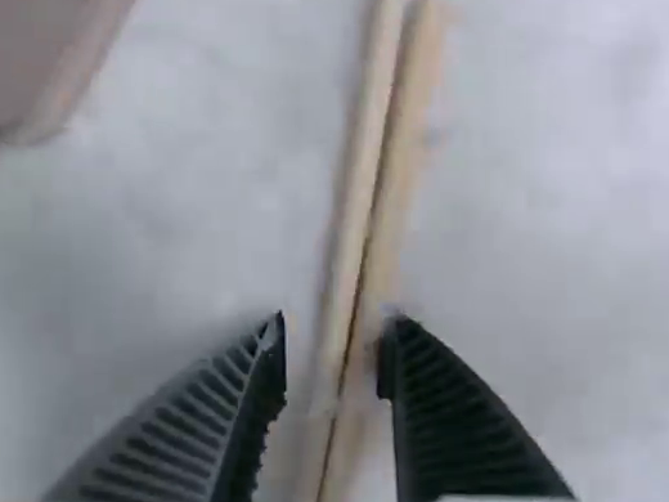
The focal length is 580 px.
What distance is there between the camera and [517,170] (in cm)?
11.6

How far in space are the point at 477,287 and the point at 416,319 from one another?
0.049ft

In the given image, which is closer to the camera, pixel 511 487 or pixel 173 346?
pixel 511 487

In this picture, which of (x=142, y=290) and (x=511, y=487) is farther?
(x=142, y=290)

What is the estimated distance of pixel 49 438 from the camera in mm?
145

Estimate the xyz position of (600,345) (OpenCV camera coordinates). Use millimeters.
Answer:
(55, 20, 123)

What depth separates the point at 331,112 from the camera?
0.12 m

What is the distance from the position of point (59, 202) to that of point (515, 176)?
0.10m

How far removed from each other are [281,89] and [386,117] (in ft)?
0.07

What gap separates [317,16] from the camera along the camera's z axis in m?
0.11

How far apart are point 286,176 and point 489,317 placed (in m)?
0.05

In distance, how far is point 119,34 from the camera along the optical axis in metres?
0.12

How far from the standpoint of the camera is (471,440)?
94mm

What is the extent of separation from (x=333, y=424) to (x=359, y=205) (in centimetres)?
5.2

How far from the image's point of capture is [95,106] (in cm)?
12.3

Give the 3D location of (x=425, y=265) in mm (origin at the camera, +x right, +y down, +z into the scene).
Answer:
(19, 3, 123)

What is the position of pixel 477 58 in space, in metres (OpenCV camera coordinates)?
(0.028, -0.037, 0.112)

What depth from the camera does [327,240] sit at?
4.89 inches

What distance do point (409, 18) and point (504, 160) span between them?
3.3 centimetres

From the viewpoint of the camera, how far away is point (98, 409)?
5.57 inches
